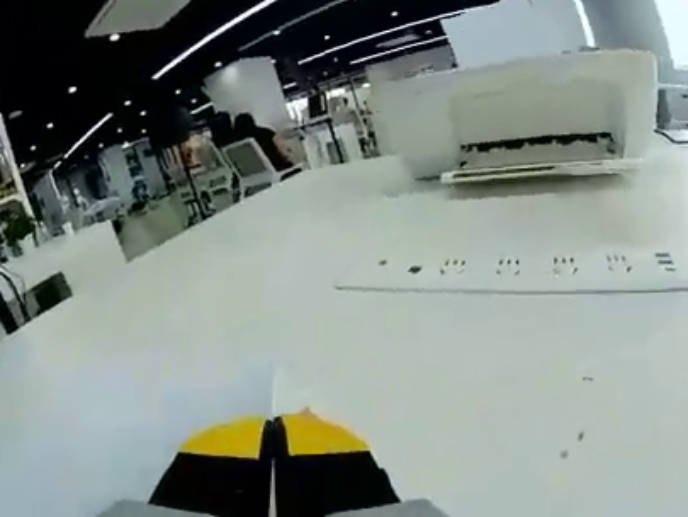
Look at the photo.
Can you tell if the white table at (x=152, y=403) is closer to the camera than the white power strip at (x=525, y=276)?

yes

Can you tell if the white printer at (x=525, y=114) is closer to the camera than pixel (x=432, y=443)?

no

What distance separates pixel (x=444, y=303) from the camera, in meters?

Roughly 0.22 meters from the viewpoint.

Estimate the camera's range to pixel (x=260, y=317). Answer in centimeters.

That's 26 centimeters.

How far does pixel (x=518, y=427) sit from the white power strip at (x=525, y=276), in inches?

5 inches

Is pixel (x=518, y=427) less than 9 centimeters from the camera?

no

